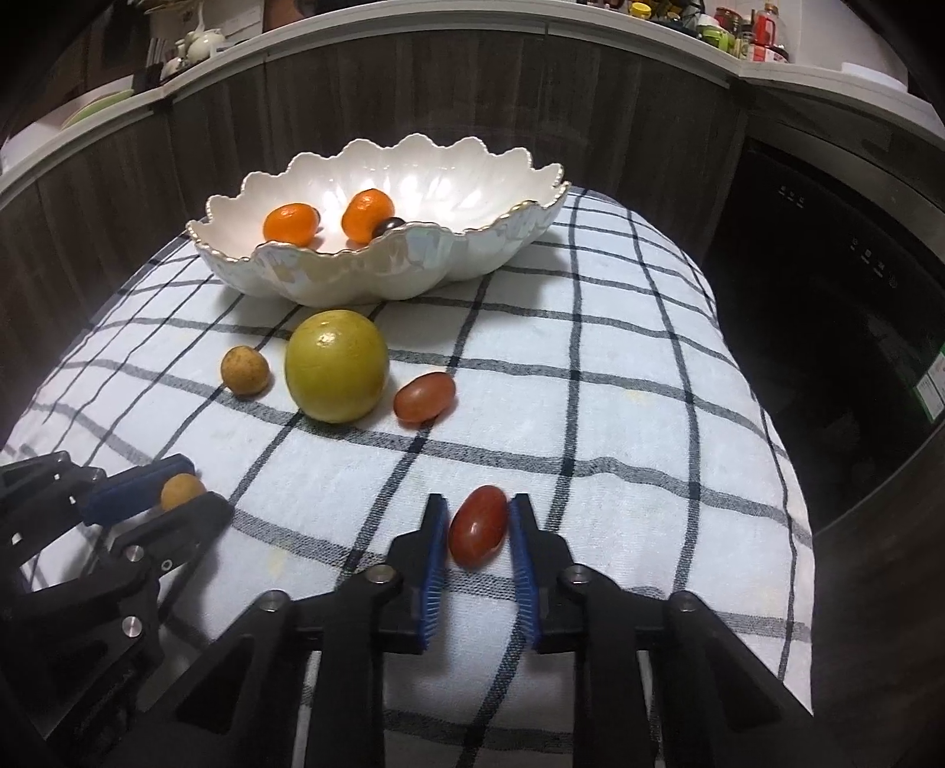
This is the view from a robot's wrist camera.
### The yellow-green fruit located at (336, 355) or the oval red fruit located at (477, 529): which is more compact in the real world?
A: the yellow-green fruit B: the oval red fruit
B

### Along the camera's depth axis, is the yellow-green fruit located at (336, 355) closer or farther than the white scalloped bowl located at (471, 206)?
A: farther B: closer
B

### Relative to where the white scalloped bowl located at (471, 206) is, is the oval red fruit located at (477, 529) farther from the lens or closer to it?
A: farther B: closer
B

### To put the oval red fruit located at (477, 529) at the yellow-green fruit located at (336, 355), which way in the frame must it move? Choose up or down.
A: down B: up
B

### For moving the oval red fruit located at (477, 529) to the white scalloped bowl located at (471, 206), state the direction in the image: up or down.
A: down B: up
B

